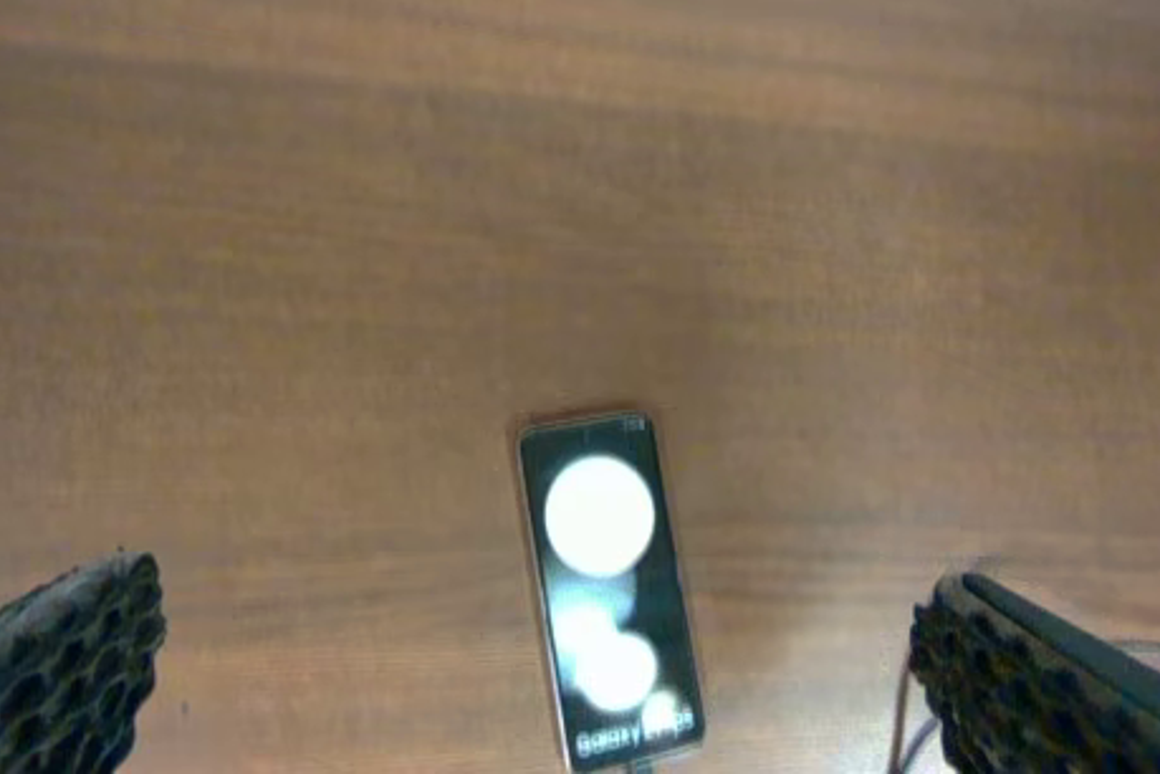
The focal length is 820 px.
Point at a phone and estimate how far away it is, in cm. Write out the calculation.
Location: (620, 656)
Opposite edges: (541, 602), (680, 578)
Span in the image = √((680 - 541)² + (602 - 578)²) = 141 px
Actual span ≈ 7.2 cm
Distance = focal length · actual span / span in the image = 820 · 7.2 / 141 = 41.9 cm
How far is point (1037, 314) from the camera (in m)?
0.503
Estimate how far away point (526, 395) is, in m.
0.416
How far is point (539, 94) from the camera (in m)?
0.450
